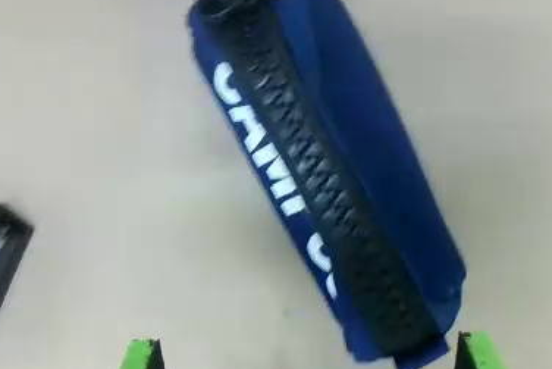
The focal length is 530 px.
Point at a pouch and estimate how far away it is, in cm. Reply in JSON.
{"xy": [320, 203], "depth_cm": 21.5}
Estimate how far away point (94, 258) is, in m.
0.325
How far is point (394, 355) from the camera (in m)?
0.250
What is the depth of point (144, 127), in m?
0.307
